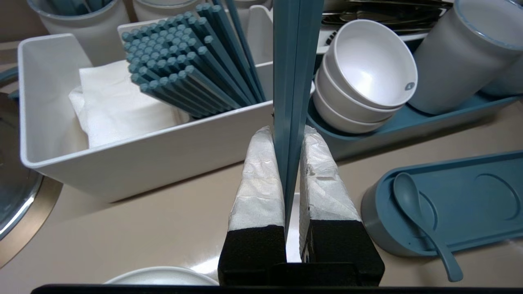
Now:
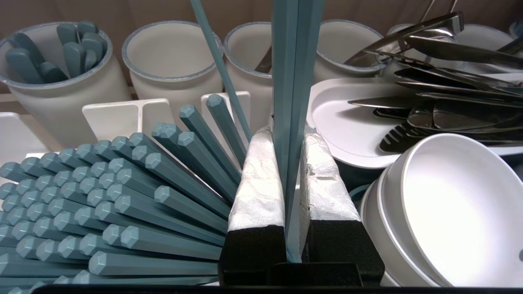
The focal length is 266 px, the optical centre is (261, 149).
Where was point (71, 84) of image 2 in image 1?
[98, 14]
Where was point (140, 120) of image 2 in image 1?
hidden
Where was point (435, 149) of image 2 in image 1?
[356, 33]
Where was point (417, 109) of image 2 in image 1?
[347, 11]
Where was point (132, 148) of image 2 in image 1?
[186, 21]
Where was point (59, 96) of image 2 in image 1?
[90, 25]
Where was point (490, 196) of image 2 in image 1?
[391, 59]
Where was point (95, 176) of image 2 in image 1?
[171, 35]
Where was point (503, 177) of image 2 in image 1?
[396, 45]
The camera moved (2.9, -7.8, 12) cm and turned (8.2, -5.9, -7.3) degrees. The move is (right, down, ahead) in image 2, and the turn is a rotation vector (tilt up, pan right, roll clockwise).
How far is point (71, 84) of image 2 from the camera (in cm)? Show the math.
Same point in image 1: (98, 14)
Lens distortion: small
Corrected for the turn = (98, 14) rotated by (-8.2, 5.9, 7.3) degrees = (156, 49)
Shift in x = 156 - 71 = 85 px
Pixels from centre = 156 - 261 = -105 px
Depth = (focal length * move right - pixels from centre * move ahead) / shift = (266 * 2.9 - (-105) * 12) / 85 = (771.4 - (-1260)) / 85 = 2031.4 / 85 = 23.9 cm
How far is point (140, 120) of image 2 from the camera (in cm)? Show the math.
Same point in image 1: hidden, so can't triangulate
Estimated depth: about 21.2 cm
